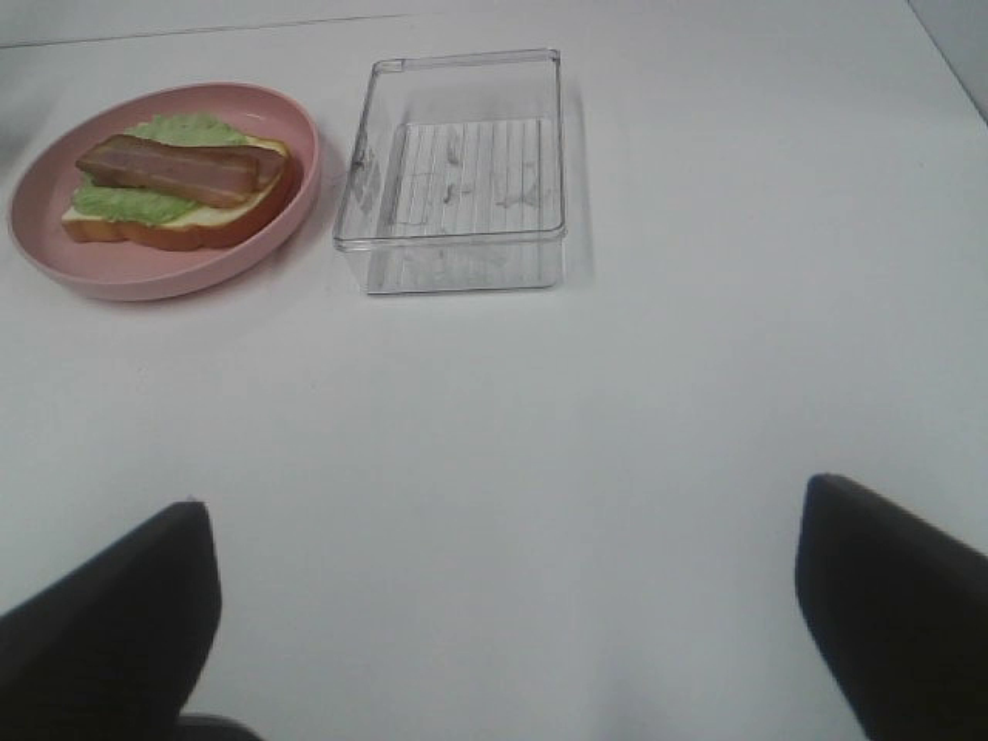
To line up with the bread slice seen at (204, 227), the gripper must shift left.
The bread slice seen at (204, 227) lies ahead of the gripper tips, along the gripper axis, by 38.2 centimetres.
